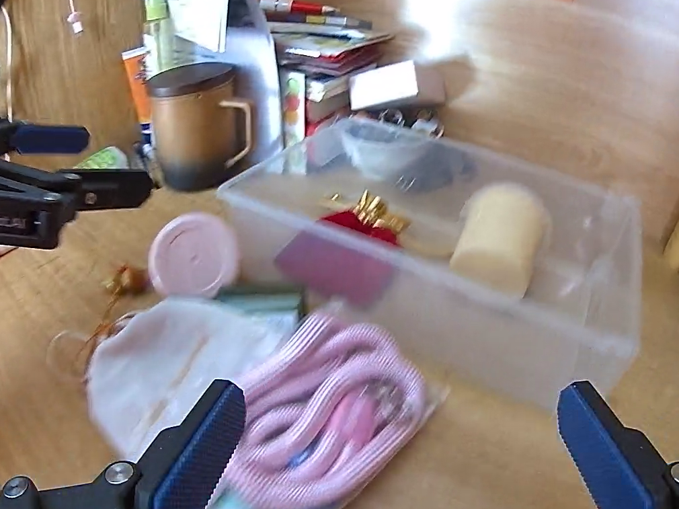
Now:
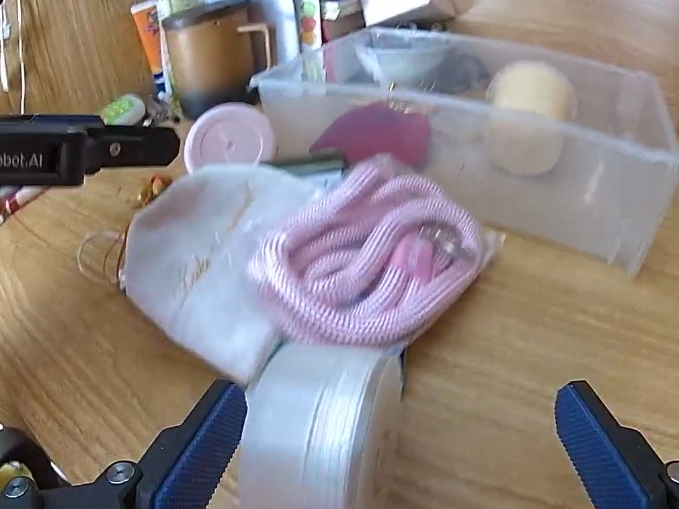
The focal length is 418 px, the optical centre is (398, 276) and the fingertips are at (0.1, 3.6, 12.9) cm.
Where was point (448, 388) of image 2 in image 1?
out of view
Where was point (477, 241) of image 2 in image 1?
[419, 398]
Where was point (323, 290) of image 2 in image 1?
[260, 456]
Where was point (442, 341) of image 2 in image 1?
[370, 496]
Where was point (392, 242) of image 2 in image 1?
[334, 403]
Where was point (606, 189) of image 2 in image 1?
[554, 358]
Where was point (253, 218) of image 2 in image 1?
[207, 360]
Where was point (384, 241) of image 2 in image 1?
[325, 402]
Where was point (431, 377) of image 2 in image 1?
out of view
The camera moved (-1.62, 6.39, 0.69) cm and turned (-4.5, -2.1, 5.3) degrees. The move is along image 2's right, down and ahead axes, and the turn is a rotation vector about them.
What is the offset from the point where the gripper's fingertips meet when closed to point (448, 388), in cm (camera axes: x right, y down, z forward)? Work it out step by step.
Same point in image 1: out of view, so can't triangulate
Depth by eye ~ 17.1 cm
Right of the camera = (x - centre x) * depth / focal length = (448 - 398) * 17.1 / 418 = 2.0 cm
Down from the camera = (y - centre y) * depth / focal length = (388 - 276) * 17.1 / 418 = 4.6 cm
Offset = (right, down, depth) - fingertips = (2.0, 4.6, 17.1) - (0.1, 3.6, 12.9) = (1.9, 1.0, 4.2) cm
Would the fingertips close on that exact spot? no
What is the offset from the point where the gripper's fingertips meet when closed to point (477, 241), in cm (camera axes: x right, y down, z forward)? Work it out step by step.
Same point in image 1: (419, 398)
Lens distortion: small
Corrected for the turn = (419, 398) rotated by (4.5, 2.1, -5.3) degrees = (443, 360)
Shift in y = 360 - 241 = 119 px
Pixels from centre = 360 - 276 = 84 px
Depth = (focal length * move down - pixels from centre * move ahead) / shift = (418 * 6.39 - 84 * 0.69) / 119 = (2671.02 - 57.96) / 119 = 2613.06 / 119 = 22.0 cm
Right of the camera = (x - centre x) * depth / focal length = (477 - 398) * 22.0 / 418 = 4.2 cm
Down from the camera = (y - centre y) * depth / focal length = (241 - 276) * 22.0 / 418 = -1.8 cm
Offset = (right, down, depth) - fingertips = (4.2, -1.8, 22.0) - (0.1, 3.6, 12.9) = (4.1, -5.4, 9.1) cm
Would the fingertips close on that exact spot? no
